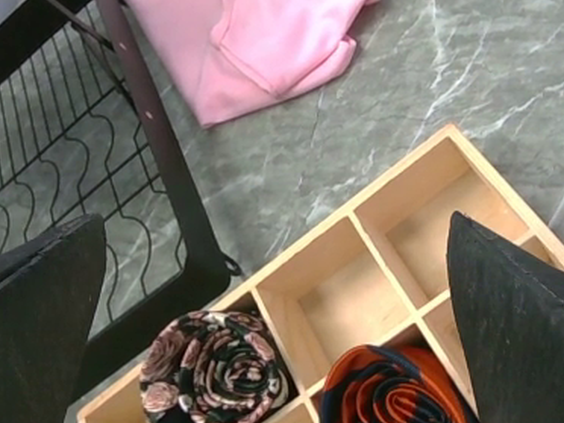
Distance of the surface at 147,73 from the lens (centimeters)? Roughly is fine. 52 cm
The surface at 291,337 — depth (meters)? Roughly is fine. 0.36 m
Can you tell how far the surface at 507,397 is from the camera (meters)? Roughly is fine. 0.11 m
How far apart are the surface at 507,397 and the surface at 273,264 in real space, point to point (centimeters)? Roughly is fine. 26 cm
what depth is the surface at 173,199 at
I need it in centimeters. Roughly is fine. 41 cm
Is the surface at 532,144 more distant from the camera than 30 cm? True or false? True
